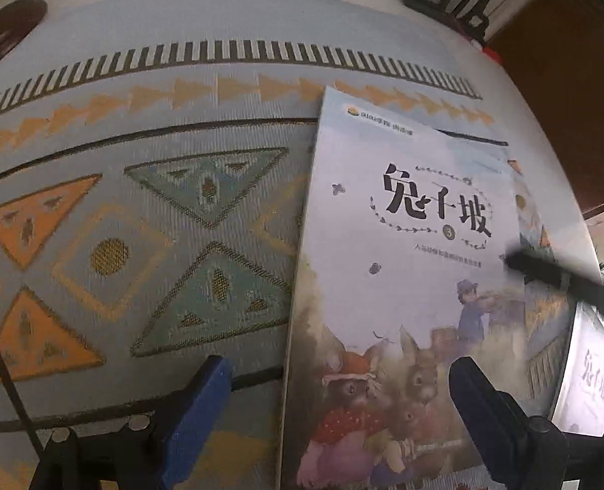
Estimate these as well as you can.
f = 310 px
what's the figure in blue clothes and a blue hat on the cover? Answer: It's a drawing of a person, printed above the rabbits.
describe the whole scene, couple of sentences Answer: A two-fingered gripper is over a table covered with a grayish-blue cloth patterned with orange and green triangles. An illustrated item with Chinese text on its cover lies between the fingers, and part of a similar one shows at the right edge.
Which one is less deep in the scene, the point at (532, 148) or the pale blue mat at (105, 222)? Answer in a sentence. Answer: It's the pale blue mat.
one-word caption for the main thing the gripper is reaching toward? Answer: Book
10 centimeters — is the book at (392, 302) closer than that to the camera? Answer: No
